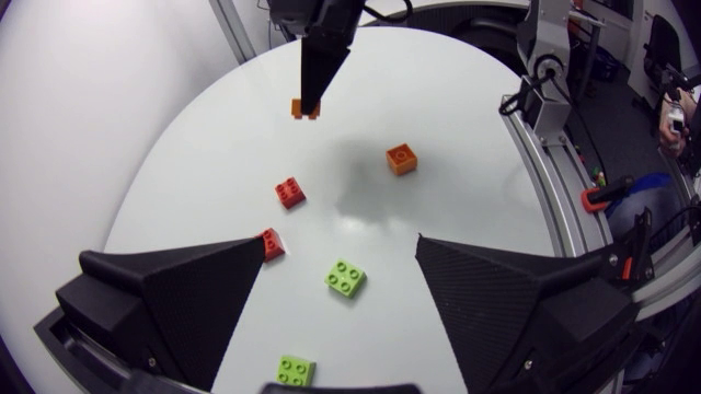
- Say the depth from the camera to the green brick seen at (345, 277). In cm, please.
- 24.1 centimeters.
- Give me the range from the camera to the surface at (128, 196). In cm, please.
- 48.3 centimeters.
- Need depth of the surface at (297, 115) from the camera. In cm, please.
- 26.4 centimeters.
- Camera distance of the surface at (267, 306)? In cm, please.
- 25.6 centimeters.
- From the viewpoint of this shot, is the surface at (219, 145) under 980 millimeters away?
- Yes.
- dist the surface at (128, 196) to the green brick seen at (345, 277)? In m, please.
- 0.615 meters.
